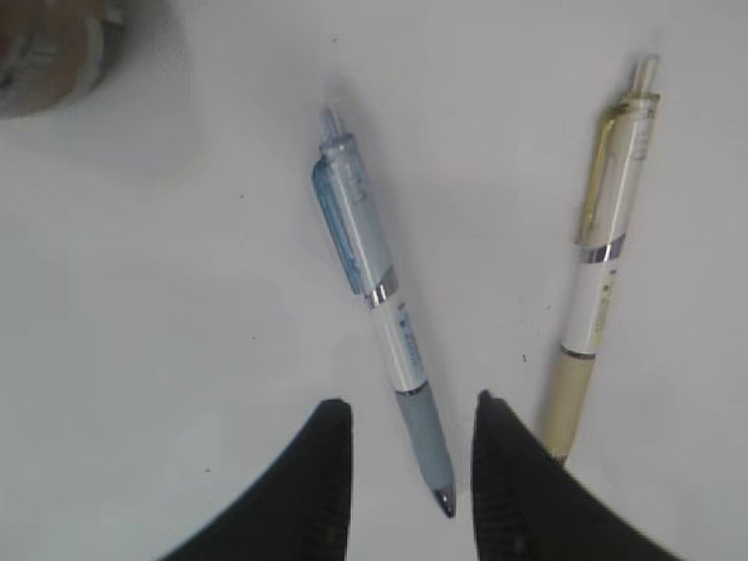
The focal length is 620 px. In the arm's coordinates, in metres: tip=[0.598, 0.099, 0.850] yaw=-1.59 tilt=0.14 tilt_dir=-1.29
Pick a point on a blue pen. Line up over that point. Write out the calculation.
Blue pen: at (379, 303)
Spot straight below the gripper: (378, 298)
Error right in the image ≈ 0.000 m
Error up in the image ≈ -0.002 m
Image right, in the arm's axes = (cos(yaw), sin(yaw)) = (cos(-1.59), sin(-1.59)) = (-0.019, -1.000)
Image up, in the arm's axes = (-sin(yaw), cos(yaw)) = (1.000, -0.019)
Move = error right × image right + error up × image up = 0.000 × (-0.019, -1.000) + (-0.002) × (1.000, -0.019) = (-0.002, 0.000) m
New position = tip + move = (0.598, 0.099) + (-0.002, 0.000) = (0.596, 0.099) m
Distance to move = √((-0.002)² + 0.000²) = 0.002 m
Lined up already (within 0.02 m)? 0.002 < 0.02, so yes
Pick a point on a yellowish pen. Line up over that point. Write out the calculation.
Yellowish pen: at (602, 269)
Spot straight below the gripper: (378, 298)
Error right in the image ≈ 0.072 m
Error up in the image ≈ 0.008 m
Image right, in the arm's axes = (cos(yaw), sin(yaw)) = (cos(-1.59), sin(-1.59)) = (-0.019, -1.000)
Image up, in the arm's axes = (-sin(yaw), cos(yaw)) = (1.000, -0.019)
Move = error right × image right + error up × image up = 0.072 × (-0.019, -1.000) + 0.008 × (1.000, -0.019) = (0.007, -0.072) m
New position = tip + move = (0.598, 0.099) + (0.007, -0.072) = (0.605, 0.027) m
Distance to move = √(0.007² + (-0.072)²) = 0.072 m
Lined up already (within 0.02 m)? 0.072 ≥ 0.02, so no
